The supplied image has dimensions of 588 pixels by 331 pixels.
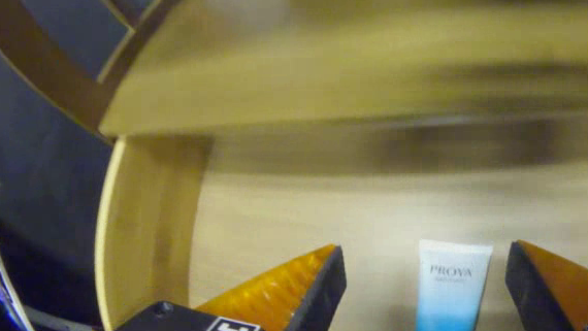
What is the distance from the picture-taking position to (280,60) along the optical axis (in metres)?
0.17

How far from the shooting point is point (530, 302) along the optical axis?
0.09 m

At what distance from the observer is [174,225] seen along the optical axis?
274 millimetres

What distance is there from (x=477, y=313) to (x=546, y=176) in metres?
0.12

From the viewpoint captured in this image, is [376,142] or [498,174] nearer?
[498,174]

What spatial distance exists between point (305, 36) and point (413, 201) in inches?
5.47

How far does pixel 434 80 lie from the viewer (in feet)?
0.40

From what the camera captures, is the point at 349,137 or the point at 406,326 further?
the point at 349,137

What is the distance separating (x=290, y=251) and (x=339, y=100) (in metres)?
0.15

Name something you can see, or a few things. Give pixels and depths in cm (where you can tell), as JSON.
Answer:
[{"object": "pulled-out drawer", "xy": [149, 229]}, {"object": "tube", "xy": [446, 313], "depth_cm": 17.7}]

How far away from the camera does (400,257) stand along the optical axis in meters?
0.20

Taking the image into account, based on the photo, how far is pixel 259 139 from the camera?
29.5 centimetres

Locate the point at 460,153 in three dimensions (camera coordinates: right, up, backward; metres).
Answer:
(0.114, 0.008, -0.209)

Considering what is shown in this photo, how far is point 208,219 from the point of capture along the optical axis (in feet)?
0.95

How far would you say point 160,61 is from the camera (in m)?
0.24

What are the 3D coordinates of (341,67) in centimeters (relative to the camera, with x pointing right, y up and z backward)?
(2.0, 5.1, -14.6)
